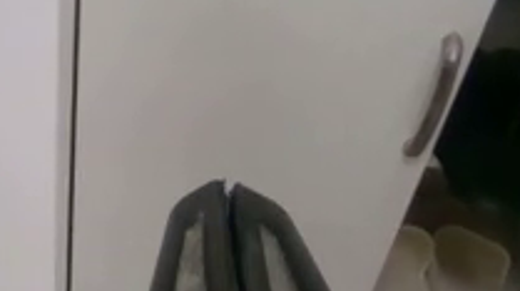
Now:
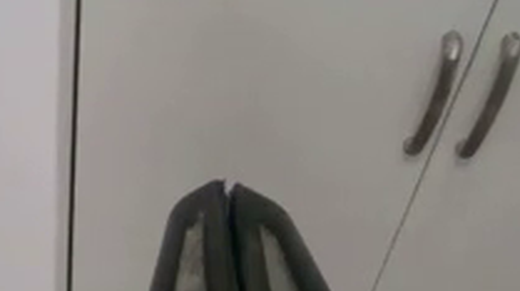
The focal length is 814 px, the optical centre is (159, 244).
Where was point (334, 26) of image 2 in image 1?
[334, 27]
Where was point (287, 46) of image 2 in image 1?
[286, 47]
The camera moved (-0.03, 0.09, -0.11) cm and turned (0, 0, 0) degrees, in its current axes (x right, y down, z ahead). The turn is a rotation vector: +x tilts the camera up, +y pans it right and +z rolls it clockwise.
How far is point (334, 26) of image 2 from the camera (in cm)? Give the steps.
Same point in image 1: (334, 27)
Lens distortion: small
Without the rotation = (334, 27) rotated by (0, 0, 0) degrees = (334, 27)
Disparity in y = 27 - 26 = 1 px, too small to triangulate
Estimated depth ~ 50.7 cm
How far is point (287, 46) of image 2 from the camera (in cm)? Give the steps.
Same point in image 1: (286, 47)
Lens distortion: small
Without the rotation = (286, 47) rotated by (0, 0, 0) degrees = (286, 47)
Disparity in x = 286 - 287 = -1 px, too small to triangulate
Estimated depth ~ 51.6 cm
